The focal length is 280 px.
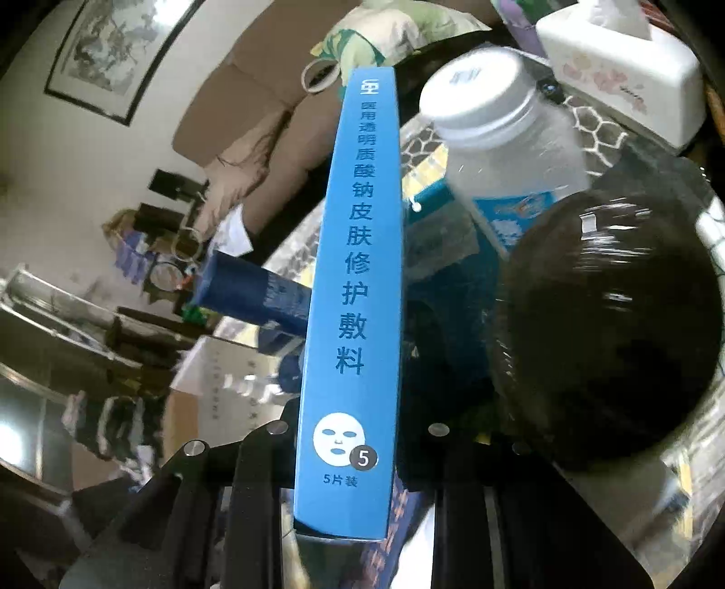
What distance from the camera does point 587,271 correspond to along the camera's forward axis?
0.05 metres

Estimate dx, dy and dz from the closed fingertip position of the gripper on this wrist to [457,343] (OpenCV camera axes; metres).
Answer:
(0.064, -0.010, 0.041)

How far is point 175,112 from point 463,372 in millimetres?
1764

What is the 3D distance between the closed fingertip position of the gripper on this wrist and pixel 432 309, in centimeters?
8.6

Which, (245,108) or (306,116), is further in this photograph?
(245,108)

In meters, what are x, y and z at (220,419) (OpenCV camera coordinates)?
(-0.166, 0.144, 0.290)

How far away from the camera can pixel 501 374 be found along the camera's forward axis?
0.07 meters

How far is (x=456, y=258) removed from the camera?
189mm

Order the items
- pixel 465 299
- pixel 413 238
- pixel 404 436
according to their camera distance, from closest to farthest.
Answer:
1. pixel 404 436
2. pixel 465 299
3. pixel 413 238

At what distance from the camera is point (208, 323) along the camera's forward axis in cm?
149.9

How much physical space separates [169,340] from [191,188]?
3.073 ft

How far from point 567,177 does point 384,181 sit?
0.218 ft

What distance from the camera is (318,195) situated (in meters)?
0.91

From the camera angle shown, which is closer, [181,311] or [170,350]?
[170,350]

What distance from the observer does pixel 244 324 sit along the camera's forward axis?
0.53 m

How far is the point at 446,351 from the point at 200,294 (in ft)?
0.59

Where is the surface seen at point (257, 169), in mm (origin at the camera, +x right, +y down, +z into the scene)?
(-349, -467, 861)

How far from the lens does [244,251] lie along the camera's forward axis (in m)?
1.01

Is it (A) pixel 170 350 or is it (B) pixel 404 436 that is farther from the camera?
(A) pixel 170 350

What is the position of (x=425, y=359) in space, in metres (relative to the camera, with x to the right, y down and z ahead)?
(0.047, 0.040, 0.183)

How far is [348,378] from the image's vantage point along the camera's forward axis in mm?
68

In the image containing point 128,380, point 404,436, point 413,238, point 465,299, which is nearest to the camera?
point 404,436

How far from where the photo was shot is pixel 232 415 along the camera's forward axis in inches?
11.98

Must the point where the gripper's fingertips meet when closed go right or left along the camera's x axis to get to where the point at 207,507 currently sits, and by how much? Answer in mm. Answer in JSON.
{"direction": "left", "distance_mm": 37}

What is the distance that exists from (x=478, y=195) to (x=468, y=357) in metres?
0.10

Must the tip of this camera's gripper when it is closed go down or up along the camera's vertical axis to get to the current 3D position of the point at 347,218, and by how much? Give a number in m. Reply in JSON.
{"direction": "up", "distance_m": 0.063}

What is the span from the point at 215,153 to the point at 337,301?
158.3 centimetres
